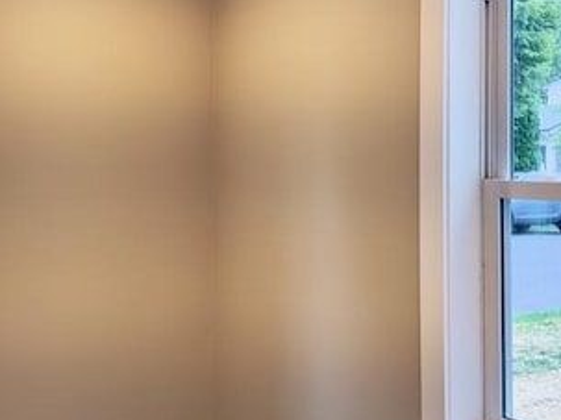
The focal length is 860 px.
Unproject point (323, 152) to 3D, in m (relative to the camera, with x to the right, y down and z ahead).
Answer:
(0.14, -0.19, 2.93)

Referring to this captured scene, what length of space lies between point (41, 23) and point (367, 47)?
3.82ft

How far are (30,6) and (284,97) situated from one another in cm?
96

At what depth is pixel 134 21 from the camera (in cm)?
324

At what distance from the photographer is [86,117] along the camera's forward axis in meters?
3.13

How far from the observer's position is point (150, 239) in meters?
3.31

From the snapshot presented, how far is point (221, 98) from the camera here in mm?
3423

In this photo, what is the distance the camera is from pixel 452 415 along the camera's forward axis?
2501 millimetres

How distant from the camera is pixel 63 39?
307 centimetres

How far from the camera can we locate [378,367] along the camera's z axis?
2.74 meters

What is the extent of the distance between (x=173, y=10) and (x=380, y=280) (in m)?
1.39

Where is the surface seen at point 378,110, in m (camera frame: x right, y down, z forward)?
(0.30, -0.31, 2.73)

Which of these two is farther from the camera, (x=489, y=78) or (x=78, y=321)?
(x=78, y=321)

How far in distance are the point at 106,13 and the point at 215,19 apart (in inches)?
18.8

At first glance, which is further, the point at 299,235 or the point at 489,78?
the point at 299,235

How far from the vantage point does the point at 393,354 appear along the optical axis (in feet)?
8.81

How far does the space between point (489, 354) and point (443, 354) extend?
142 mm

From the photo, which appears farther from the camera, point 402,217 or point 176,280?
point 176,280

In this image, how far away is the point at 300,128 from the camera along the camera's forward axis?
303 centimetres

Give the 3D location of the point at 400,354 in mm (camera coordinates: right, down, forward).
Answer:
(366, 443, 2664)

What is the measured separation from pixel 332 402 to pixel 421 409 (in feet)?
1.35
